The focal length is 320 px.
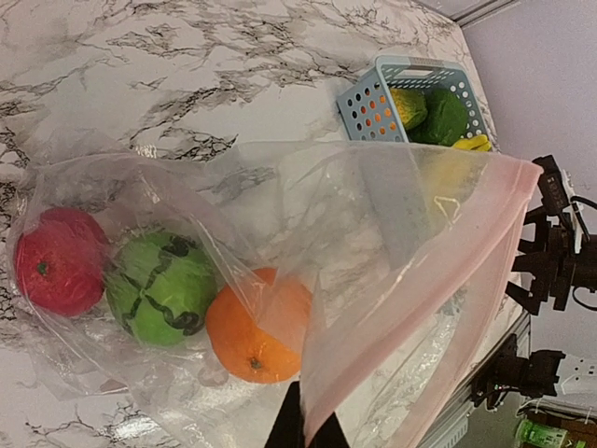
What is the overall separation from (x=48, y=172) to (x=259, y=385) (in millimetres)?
269

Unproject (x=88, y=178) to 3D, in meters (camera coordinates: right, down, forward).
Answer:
(-0.177, -0.042, 0.214)

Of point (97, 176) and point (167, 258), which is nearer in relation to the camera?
point (167, 258)

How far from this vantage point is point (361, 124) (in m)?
0.330

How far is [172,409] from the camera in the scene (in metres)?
0.235

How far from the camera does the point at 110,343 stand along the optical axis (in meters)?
0.213

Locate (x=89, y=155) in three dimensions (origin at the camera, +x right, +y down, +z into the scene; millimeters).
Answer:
(-179, -62, 215)

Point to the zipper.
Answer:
(448, 270)

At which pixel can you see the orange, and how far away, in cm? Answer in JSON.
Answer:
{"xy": [255, 329], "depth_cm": 17.1}

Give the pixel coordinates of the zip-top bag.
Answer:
(373, 244)

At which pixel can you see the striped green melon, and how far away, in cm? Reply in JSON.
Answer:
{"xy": [162, 287], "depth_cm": 18.3}

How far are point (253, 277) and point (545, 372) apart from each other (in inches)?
21.67

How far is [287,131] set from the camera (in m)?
0.315

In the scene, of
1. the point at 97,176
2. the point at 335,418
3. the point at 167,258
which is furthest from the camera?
the point at 97,176

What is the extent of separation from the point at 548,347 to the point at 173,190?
2.905ft

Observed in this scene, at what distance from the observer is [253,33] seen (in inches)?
11.83

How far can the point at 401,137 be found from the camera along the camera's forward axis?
286mm

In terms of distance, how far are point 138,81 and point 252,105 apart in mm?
115

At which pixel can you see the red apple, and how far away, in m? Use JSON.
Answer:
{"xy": [56, 261], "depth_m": 0.152}

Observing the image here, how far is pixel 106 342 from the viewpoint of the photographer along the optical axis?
0.694 feet

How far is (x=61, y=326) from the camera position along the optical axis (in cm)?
19.1
